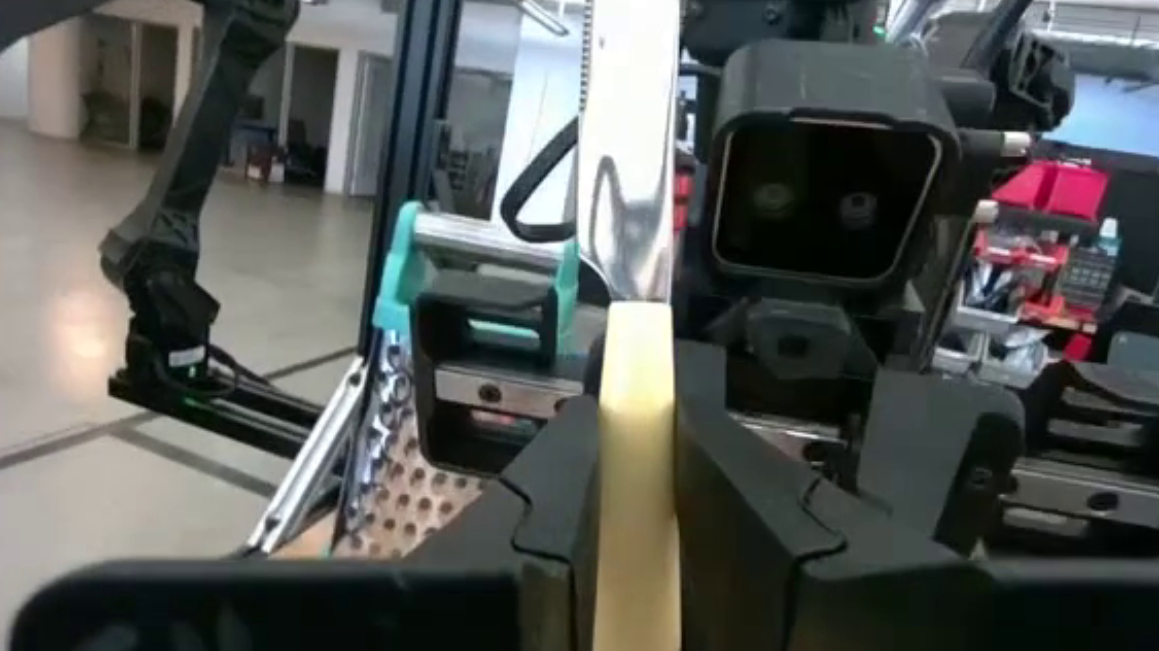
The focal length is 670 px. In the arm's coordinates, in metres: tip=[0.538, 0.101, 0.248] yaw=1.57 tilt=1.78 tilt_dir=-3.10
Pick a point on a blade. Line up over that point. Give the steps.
Blade: at (624, 141)
Spot straight below the gripper: (633, 422)
Error right in the image: about -0.010 m
Error up in the image: about -0.005 m (as if seen from straight overhead; perspective puts the point's pixel above the landing spot)
Image right, in the arm's axes = (cos(yaw), sin(yaw)) = (cos(1.57), sin(1.57)) = (0.001, 1.000)
Image up, in the arm's axes = (-sin(yaw), cos(yaw)) = (-1.000, 0.001)
Move = error right * image right + error up * image up = -0.010 * (0.001, 1.000) + (-0.005) * (-1.000, 0.001) = (0.005, -0.010) m
Goal = tip + move = (0.538, 0.101) + (0.005, -0.010) = (0.543, 0.091) m
Distance to move = sqrt(0.005^2 + (-0.010)^2) = 0.011 m
Lined up before moving (within 0.02 m)? 0.011 < 0.02, so yes
